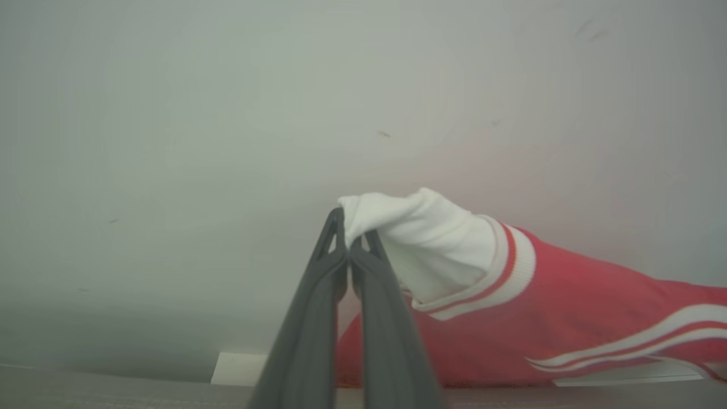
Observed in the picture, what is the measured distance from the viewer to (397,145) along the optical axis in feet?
0.677

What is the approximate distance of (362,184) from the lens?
224 millimetres

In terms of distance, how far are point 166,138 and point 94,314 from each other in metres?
0.262

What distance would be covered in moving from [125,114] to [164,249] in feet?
0.434

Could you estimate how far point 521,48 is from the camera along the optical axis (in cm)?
17.3

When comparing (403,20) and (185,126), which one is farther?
(185,126)

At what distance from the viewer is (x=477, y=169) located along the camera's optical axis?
218 millimetres

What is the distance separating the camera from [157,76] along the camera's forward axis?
7.05 inches

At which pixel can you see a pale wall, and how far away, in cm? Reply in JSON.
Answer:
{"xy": [228, 114], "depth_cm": 19.4}

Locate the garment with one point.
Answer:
[568, 307]

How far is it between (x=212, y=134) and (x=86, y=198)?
14.1 centimetres

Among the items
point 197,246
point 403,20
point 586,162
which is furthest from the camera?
point 197,246

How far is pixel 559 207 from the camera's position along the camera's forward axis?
0.237m

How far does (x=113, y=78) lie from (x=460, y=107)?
0.774 ft

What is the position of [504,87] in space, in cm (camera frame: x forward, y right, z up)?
(18.6, 9.7, 7.3)

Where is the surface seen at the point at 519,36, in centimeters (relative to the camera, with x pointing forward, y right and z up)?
(16.9, 9.9, 10.0)

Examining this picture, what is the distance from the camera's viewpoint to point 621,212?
242 mm

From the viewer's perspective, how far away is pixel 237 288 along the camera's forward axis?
0.959 feet

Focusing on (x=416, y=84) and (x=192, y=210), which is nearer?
(x=416, y=84)
